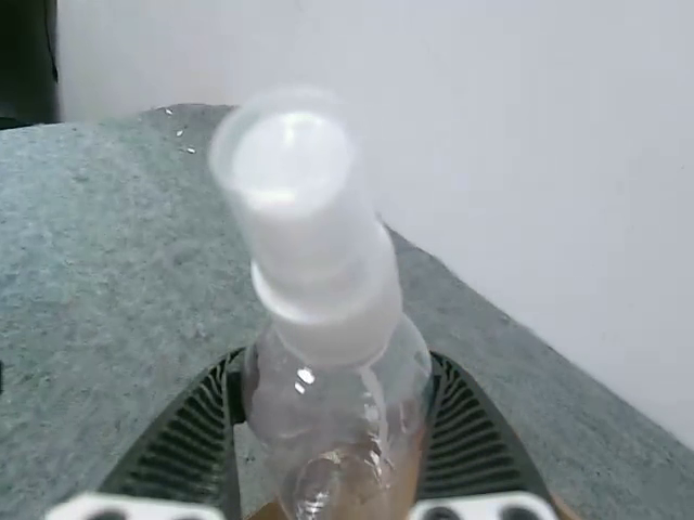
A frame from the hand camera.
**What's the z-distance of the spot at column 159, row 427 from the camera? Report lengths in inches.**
Approx. 3.6 in.

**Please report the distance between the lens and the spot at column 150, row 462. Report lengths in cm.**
Approx. 8.3 cm.

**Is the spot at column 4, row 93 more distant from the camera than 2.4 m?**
Nope.

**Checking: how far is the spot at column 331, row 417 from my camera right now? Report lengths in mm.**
Approx. 109 mm.

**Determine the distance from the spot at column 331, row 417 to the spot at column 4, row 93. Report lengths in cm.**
Approx. 118.3 cm.

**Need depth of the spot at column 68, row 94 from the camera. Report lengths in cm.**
Approx. 106.2 cm.

